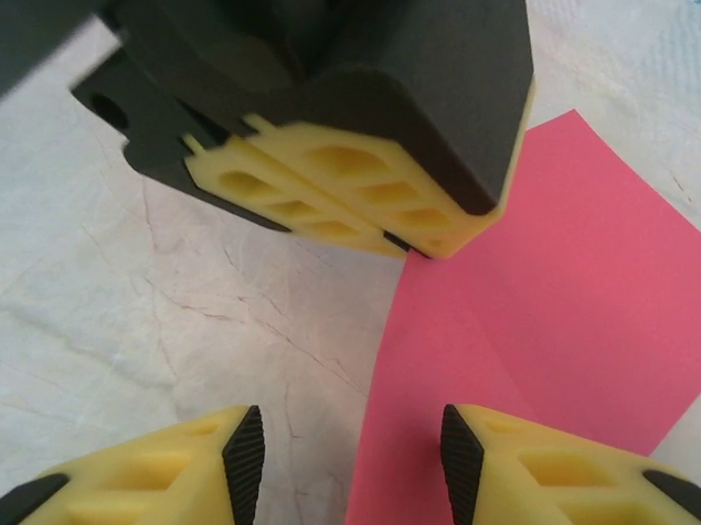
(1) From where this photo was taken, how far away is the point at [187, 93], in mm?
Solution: 49
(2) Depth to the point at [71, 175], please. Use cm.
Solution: 17.4
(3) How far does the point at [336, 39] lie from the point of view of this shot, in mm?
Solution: 45
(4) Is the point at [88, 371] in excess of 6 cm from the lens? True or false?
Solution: true
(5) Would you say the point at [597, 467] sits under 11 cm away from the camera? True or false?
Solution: true
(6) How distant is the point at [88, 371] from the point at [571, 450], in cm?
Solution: 12.8
